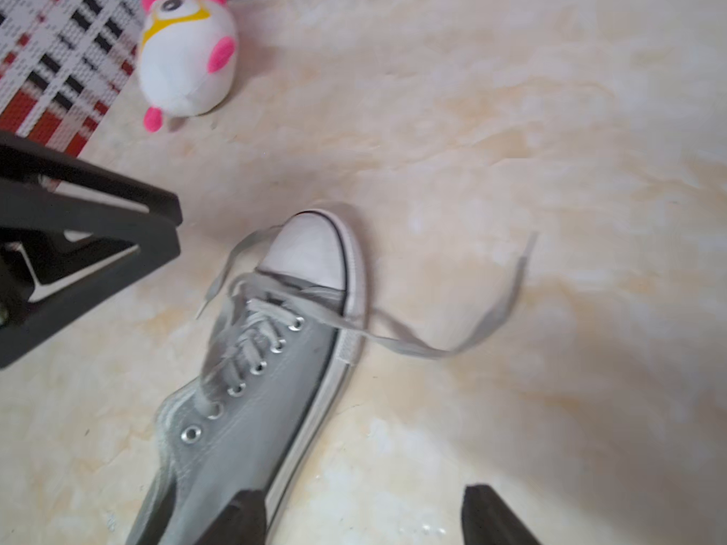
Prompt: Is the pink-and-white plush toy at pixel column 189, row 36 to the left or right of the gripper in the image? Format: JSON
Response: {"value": "left"}

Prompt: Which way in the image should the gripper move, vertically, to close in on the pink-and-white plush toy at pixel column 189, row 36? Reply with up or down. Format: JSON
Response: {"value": "up"}

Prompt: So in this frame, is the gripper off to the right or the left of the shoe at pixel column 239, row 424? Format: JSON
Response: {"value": "right"}

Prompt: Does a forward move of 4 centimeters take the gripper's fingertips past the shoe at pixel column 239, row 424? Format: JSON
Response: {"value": false}

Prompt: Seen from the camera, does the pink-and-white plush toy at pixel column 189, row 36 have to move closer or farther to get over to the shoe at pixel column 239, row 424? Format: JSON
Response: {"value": "closer"}

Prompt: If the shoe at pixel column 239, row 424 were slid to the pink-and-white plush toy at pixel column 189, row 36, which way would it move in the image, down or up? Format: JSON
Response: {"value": "up"}

